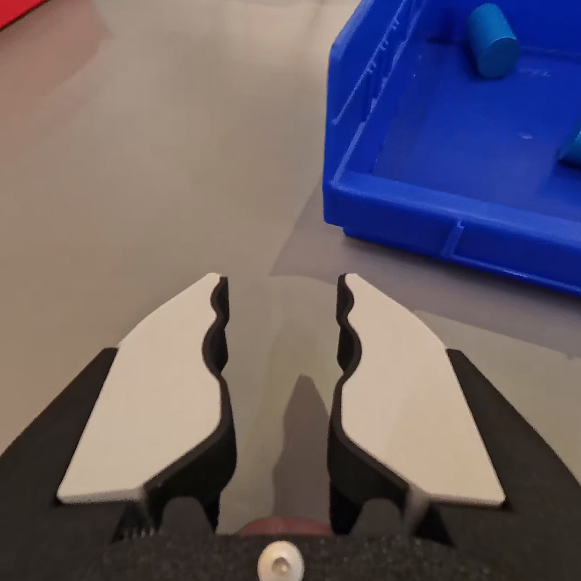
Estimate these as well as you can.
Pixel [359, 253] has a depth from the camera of 22 cm.
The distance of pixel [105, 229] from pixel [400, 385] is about 22 cm.
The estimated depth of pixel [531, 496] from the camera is 6 cm.
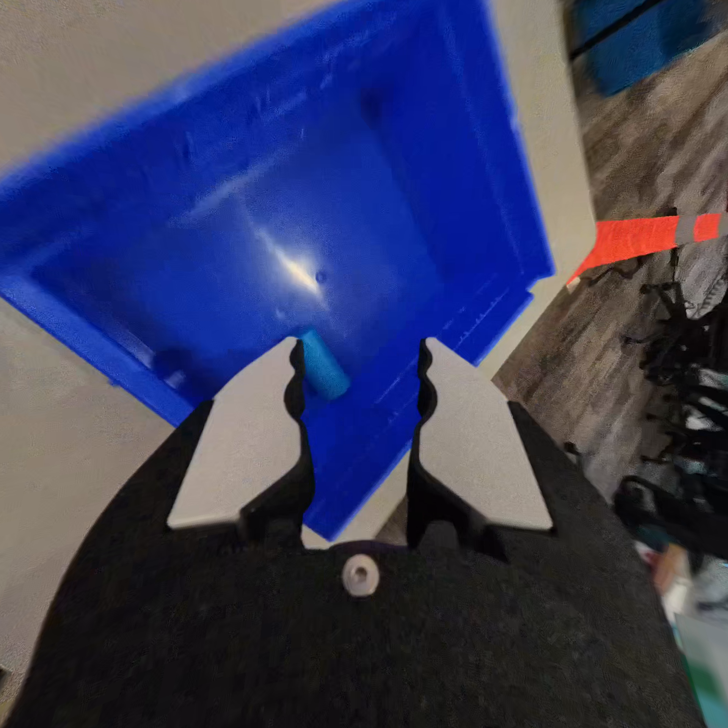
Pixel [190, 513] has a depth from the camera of 6 cm.
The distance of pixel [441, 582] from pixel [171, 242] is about 24 cm.
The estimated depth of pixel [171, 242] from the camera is 21 cm.
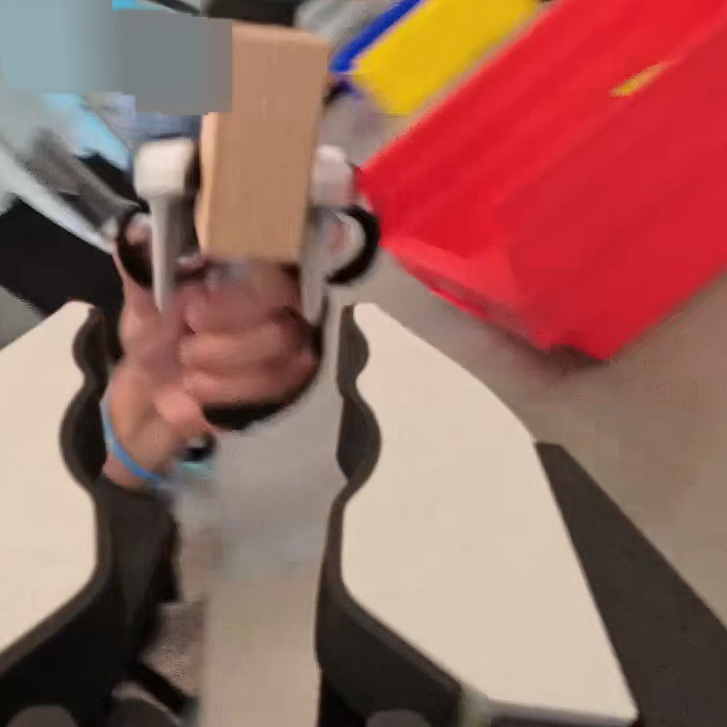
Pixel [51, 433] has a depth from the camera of 9 cm.
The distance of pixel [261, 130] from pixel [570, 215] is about 17 cm.
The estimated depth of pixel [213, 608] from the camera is 38 cm.
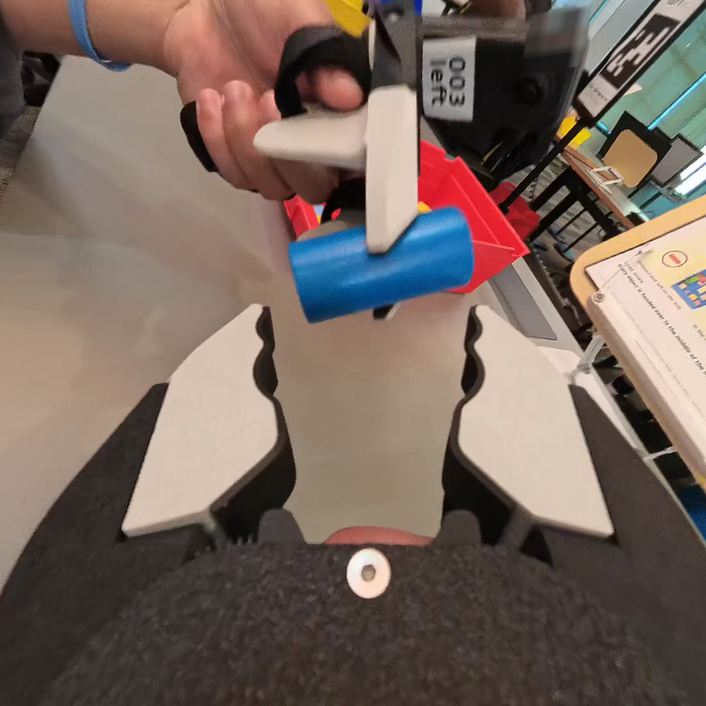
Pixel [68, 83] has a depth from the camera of 36 cm.
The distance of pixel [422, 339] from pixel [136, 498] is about 37 cm.
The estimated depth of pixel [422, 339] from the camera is 41 cm.
